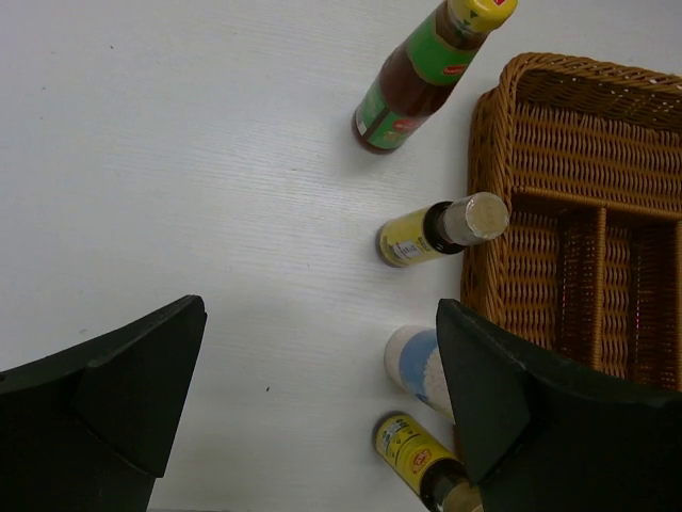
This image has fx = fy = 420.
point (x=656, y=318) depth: 15.4 in
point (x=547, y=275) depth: 16.0 in
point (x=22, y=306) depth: 12.8 in
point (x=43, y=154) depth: 13.2 in
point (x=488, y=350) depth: 3.8 in
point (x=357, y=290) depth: 14.8 in
